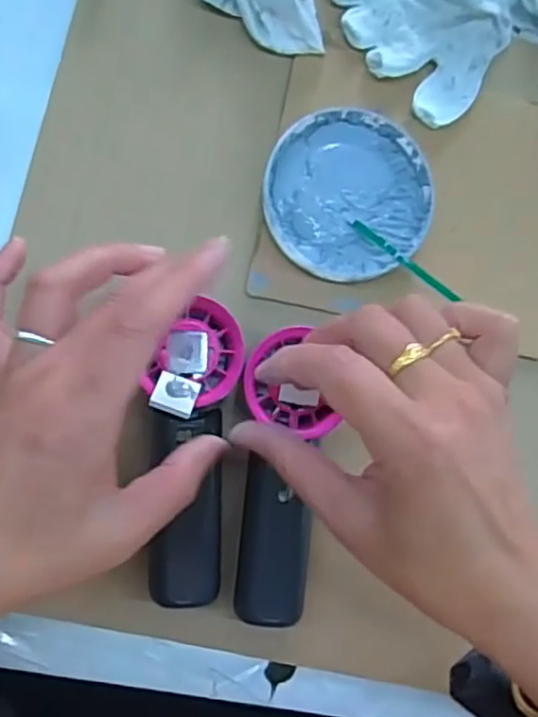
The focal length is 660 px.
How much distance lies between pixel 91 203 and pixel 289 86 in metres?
0.144

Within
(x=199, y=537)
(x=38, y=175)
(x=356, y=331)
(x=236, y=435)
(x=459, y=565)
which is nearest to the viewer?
(x=459, y=565)

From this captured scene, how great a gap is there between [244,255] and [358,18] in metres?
0.168

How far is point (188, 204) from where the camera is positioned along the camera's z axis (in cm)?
39.2

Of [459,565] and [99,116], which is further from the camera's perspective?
[99,116]

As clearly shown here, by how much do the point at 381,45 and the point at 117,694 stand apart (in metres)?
0.440

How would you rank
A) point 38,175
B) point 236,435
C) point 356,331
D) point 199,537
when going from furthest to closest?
point 38,175 > point 199,537 > point 236,435 > point 356,331

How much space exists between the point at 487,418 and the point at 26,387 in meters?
0.181

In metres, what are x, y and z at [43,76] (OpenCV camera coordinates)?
(-0.131, -0.164, 0.387)

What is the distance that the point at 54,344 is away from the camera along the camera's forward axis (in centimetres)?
26.7

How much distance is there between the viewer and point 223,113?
1.322 ft

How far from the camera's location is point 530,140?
43.7cm

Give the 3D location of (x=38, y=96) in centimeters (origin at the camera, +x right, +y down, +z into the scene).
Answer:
(-13.4, -15.1, 38.5)

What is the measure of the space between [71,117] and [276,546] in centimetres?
27.0

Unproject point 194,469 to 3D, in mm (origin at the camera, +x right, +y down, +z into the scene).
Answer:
(-33, 49, 288)

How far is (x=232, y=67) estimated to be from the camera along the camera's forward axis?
40.9 centimetres

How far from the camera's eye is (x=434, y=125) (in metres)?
0.416

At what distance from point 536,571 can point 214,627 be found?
0.616ft

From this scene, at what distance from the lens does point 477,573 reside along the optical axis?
244 millimetres

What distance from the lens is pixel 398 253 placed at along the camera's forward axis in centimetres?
38.7

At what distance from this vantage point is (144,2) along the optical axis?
40.4 cm

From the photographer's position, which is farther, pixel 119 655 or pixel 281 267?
pixel 281 267
